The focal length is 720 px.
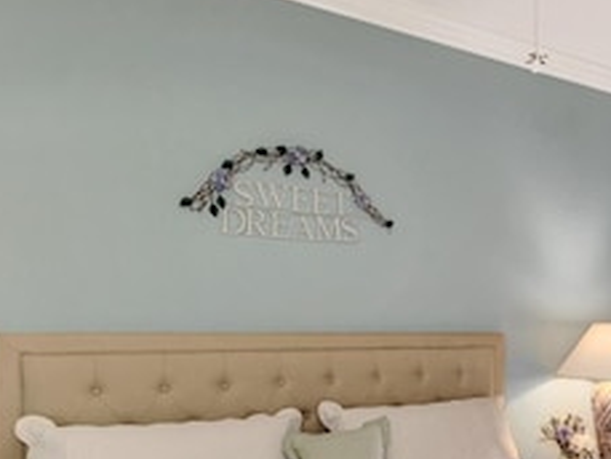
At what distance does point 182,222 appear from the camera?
2835 millimetres

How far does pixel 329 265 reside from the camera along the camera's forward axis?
3.02 metres

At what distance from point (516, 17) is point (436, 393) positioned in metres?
1.72

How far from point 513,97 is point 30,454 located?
2502 millimetres

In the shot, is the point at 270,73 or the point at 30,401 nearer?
the point at 30,401

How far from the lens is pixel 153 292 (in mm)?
2771

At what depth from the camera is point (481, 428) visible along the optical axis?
9.08 feet

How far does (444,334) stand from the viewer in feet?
10.3

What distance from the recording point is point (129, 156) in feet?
9.19

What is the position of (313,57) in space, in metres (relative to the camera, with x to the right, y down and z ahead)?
(0.07, -0.68, 3.10)

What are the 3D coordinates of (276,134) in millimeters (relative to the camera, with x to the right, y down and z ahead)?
(-81, -354, 2994)

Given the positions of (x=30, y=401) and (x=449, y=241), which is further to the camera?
(x=449, y=241)

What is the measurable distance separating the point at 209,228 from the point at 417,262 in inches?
35.0

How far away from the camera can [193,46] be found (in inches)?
116

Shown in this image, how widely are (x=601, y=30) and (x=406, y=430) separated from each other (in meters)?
2.06

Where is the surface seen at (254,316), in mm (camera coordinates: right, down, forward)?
(-172, 344, 2884)

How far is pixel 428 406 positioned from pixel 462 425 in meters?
0.16

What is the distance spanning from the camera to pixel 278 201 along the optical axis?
9.77 feet

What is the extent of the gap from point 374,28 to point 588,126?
127 centimetres

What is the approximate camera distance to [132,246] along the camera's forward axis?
2766 mm

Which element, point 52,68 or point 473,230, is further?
point 473,230
